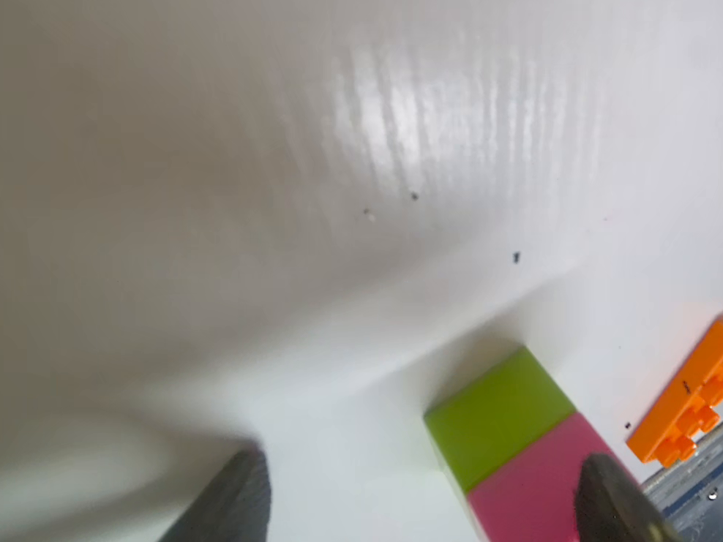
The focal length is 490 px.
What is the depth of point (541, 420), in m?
0.111
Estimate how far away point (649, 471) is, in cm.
24.8
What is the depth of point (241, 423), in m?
0.089
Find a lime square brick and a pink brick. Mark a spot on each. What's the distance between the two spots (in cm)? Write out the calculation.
Lime square brick: pixel (510, 405), depth ≈ 11.5 cm
Pink brick: pixel (520, 502), depth ≈ 10.2 cm
Difference across the image ≈ 1.4 cm
Depth difference = 11.5 − 10.2 = 1.3 cm
Straight-line distance = √(difference across the image² + depth difference²) = √(1.4² + 1.3²) = 1.9 cm
